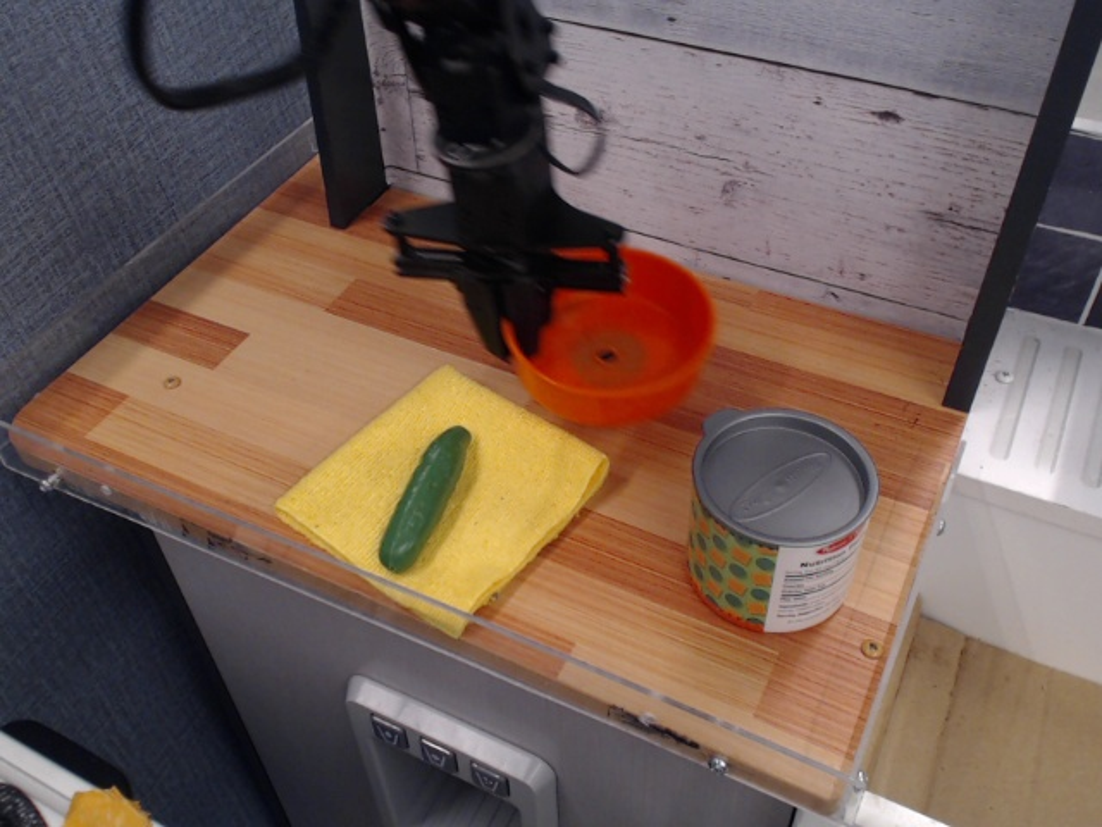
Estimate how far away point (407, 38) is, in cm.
36.8
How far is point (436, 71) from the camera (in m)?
0.369
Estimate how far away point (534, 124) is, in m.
0.394
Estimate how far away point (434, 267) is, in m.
0.450
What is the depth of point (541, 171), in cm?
42.7
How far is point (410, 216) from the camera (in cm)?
44.1
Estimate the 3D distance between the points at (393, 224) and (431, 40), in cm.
8.1
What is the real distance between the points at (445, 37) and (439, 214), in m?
0.081
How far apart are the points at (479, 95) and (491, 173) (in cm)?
3.3
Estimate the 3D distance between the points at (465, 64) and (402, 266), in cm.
11.3
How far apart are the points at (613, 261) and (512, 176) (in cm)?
5.7
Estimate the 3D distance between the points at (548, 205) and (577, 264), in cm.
2.7
